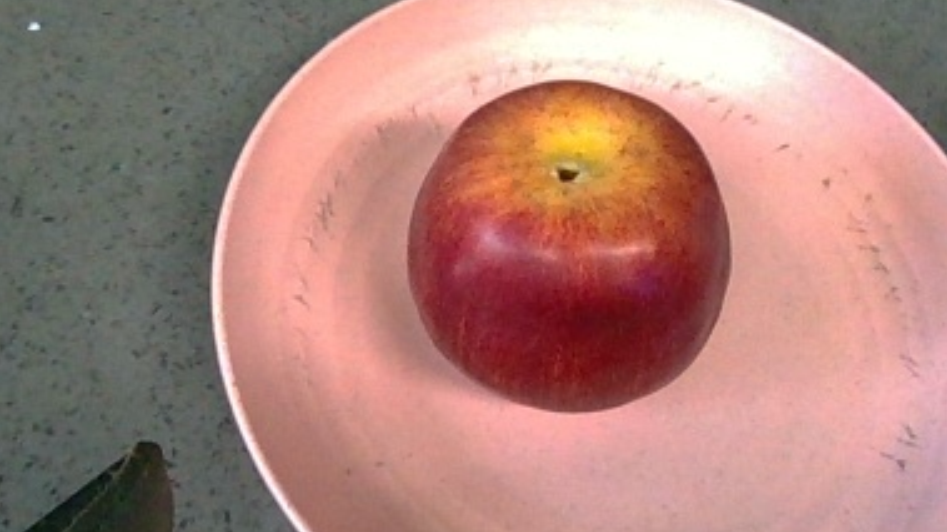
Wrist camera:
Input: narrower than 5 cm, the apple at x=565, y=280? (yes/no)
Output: No
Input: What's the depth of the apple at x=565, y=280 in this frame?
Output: Roughly 21.4 cm from the viewpoint.
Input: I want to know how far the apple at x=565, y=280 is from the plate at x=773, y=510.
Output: They're about 9.5 cm apart.
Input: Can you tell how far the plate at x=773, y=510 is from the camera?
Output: I'd estimate 25.9 cm.
